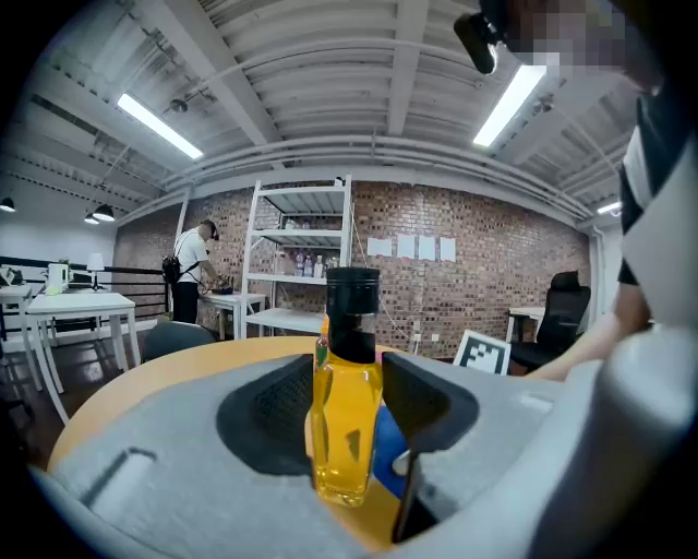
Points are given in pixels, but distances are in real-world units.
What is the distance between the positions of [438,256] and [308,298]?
1.750 meters

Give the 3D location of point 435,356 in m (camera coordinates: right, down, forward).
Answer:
(1.138, 1.070, 1.881)

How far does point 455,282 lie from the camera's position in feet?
6.251

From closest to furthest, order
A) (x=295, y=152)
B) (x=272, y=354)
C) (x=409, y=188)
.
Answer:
(x=272, y=354) → (x=295, y=152) → (x=409, y=188)

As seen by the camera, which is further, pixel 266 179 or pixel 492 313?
pixel 266 179

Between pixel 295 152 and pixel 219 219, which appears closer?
pixel 295 152

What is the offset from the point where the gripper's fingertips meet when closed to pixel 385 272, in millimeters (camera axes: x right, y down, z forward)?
(443, -83, 1870)

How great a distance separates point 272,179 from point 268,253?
1156mm

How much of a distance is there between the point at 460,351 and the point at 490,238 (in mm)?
2599

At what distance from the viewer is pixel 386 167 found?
202.8cm

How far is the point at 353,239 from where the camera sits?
2.020m

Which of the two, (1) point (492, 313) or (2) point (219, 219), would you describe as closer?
(1) point (492, 313)

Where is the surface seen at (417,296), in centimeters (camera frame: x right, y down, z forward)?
(84.7, 26.8, 194.0)

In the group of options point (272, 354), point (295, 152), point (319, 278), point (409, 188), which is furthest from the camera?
point (409, 188)

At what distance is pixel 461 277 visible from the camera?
1.899 m

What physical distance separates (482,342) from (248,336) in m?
2.562

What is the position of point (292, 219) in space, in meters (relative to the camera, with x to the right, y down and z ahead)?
(-0.751, -0.739, 2.100)

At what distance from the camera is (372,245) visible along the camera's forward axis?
78.84 inches

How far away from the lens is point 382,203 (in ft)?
6.608

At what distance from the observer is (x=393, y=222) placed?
78.48 inches

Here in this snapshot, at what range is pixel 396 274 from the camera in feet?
6.461

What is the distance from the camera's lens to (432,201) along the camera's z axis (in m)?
1.964

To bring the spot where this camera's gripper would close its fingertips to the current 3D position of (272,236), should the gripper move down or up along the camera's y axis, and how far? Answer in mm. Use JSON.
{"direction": "up", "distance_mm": 442}

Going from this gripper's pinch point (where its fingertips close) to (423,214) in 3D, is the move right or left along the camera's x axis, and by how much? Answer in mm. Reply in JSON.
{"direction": "right", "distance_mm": 968}

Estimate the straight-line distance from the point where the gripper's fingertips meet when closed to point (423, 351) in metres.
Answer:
2.230

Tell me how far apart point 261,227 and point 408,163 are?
2.264 meters

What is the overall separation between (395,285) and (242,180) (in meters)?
2.842
